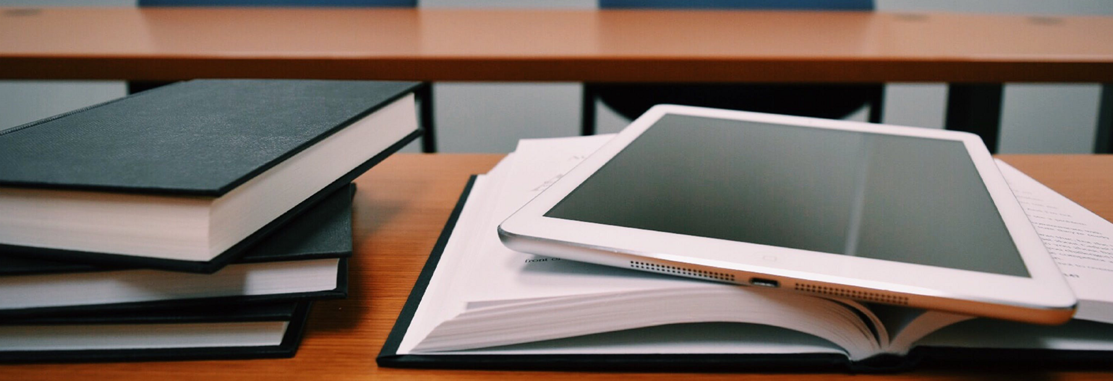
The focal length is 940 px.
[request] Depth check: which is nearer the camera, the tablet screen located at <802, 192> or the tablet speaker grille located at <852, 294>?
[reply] The tablet speaker grille
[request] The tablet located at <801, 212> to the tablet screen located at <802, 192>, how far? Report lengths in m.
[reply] 0.02m
